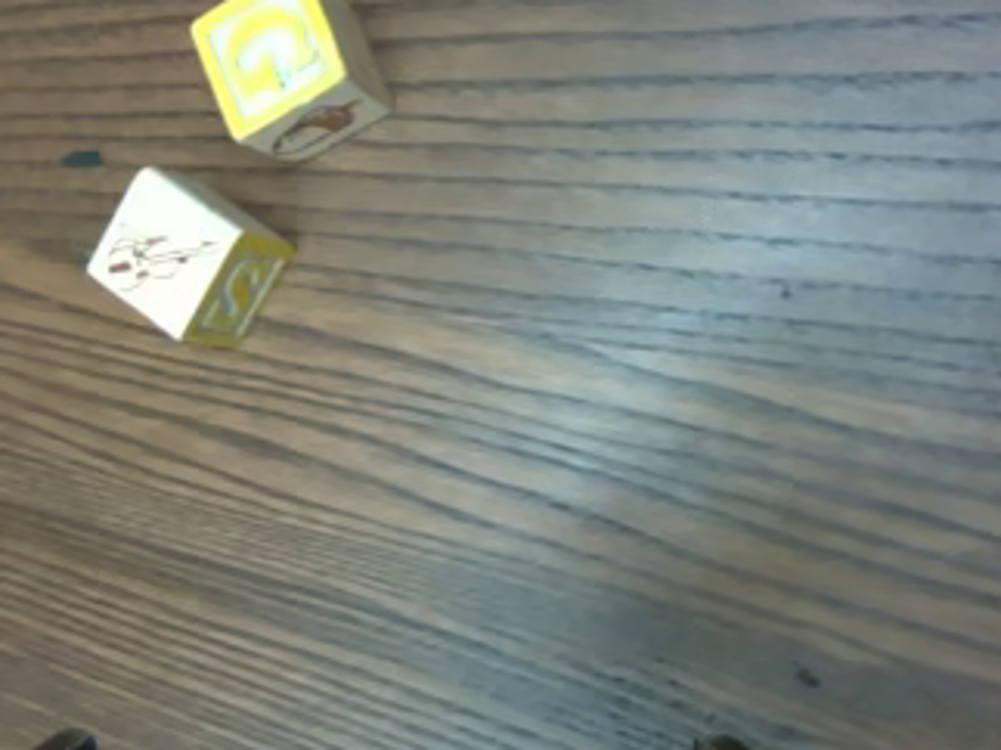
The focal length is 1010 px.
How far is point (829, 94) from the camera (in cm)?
20.7
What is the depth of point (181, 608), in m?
0.27
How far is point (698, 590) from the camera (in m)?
0.22
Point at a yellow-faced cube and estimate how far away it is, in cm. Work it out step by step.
Pixel: (193, 258)
Endpoints: (115, 216), (260, 305)
Apparent size = √((260 − 115)² + (305 − 216)²) = 170 px
True size ≈ 4.0 cm
Depth = focal length × true size / apparent size = 1010 × 4.0 / 170 = 23.8 cm
